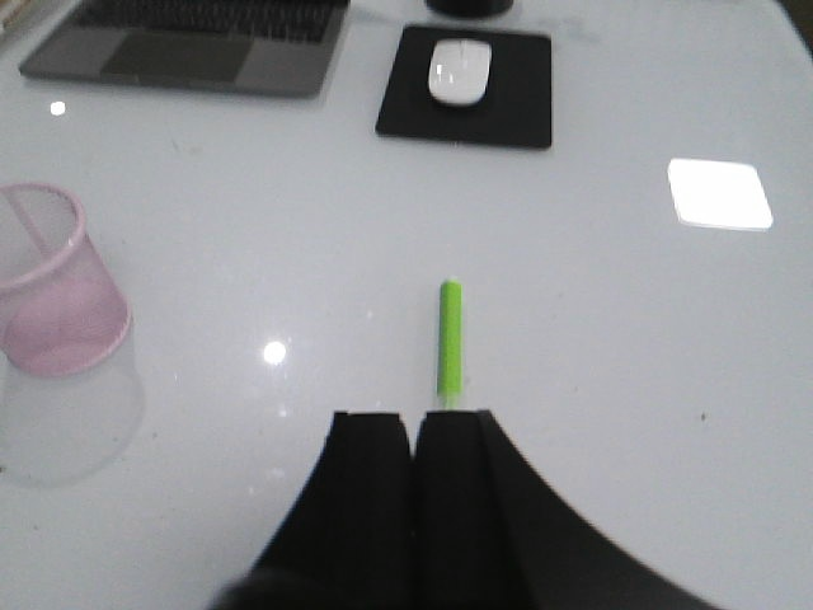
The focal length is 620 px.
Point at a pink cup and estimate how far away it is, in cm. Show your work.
Position in the image: (64, 308)
Edges: (65, 193), (65, 374)
Size in pixels = 374 − 193 = 181 px
Actual size ≈ 11.7 cm
Distance from the camera = focal length × actual size / size in pixels = 620 × 11.7 / 181 = 40.1 cm
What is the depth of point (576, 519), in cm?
8.5
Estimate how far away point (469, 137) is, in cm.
56.9
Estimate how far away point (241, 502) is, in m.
0.365
